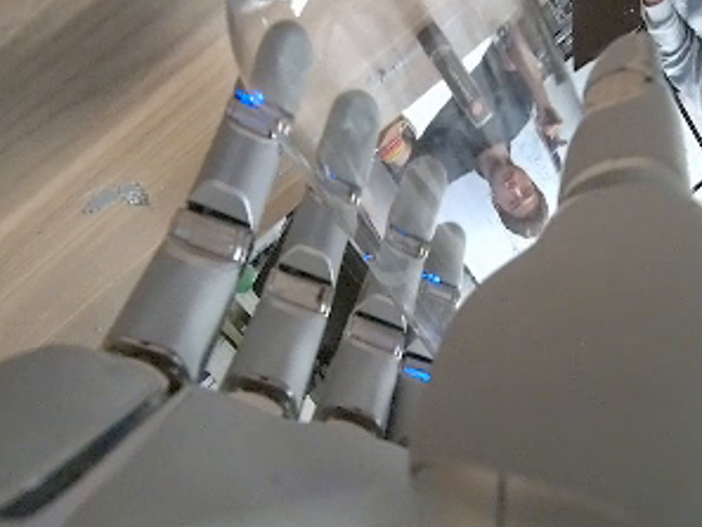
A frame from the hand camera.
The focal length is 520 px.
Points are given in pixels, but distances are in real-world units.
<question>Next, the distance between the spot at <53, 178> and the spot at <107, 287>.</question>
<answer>19.8 centimetres</answer>
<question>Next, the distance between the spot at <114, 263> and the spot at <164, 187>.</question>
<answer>8.3 centimetres</answer>
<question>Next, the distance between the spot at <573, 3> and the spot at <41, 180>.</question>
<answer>115.0 centimetres</answer>
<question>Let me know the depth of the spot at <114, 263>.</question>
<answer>35.3 centimetres</answer>
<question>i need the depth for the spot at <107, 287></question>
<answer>39.2 centimetres</answer>
